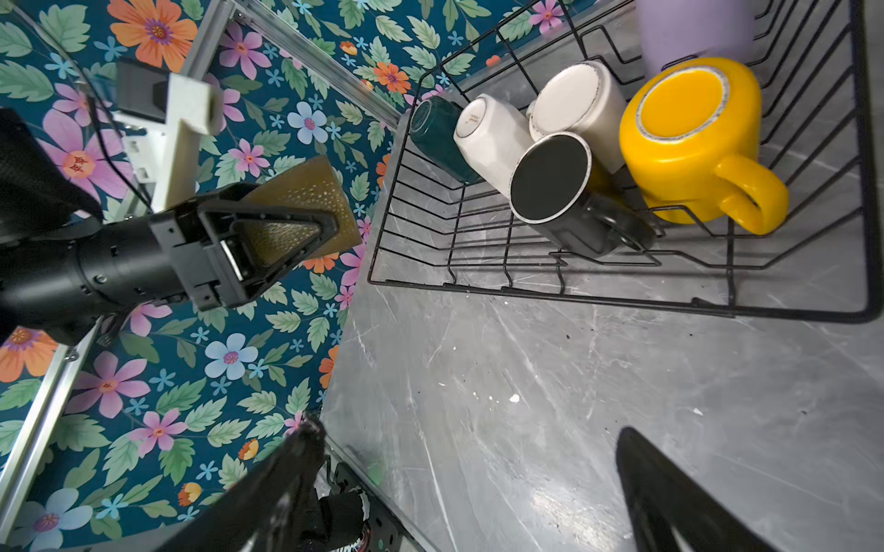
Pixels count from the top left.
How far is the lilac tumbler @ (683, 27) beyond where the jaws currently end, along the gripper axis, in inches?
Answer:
Approx. 10 inches.
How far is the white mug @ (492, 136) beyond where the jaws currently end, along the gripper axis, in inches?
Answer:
Approx. 11 inches.
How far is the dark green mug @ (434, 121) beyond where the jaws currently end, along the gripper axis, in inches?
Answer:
Approx. 15 inches.
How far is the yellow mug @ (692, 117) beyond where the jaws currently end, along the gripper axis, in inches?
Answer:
Approx. 6 inches.
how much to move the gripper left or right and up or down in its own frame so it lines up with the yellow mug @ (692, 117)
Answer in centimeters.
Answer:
15 centimeters right, 8 centimeters up.
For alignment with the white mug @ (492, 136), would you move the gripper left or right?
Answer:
Right.
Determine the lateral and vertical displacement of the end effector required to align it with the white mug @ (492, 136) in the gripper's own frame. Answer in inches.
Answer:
1 inch right, 2 inches up.
